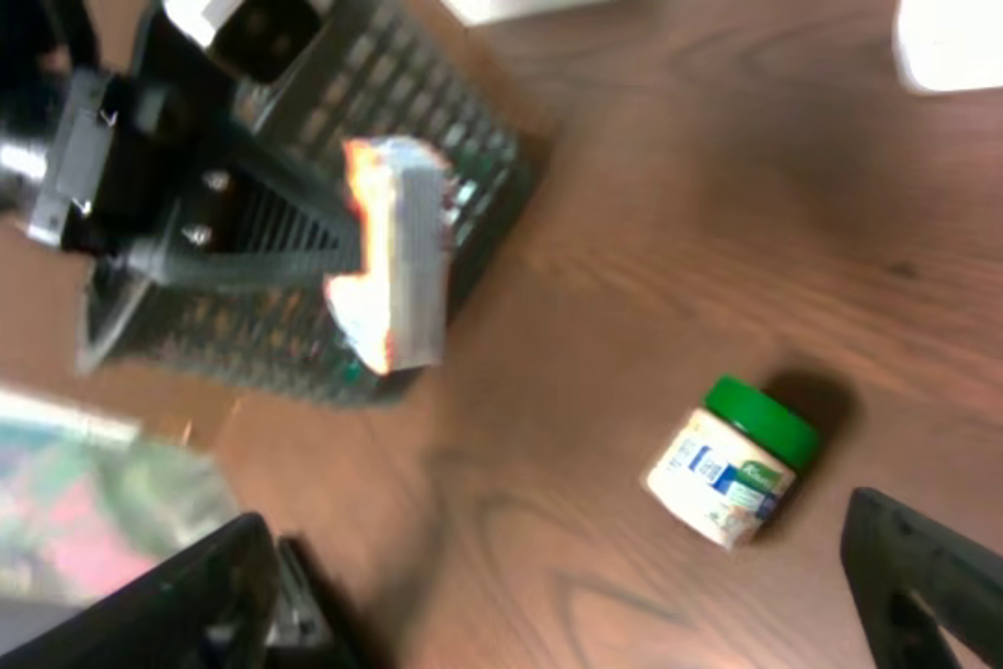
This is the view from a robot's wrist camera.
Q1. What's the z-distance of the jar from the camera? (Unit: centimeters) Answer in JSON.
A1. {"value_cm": 32.5}

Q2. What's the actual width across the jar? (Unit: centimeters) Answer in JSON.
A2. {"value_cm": 6.4}

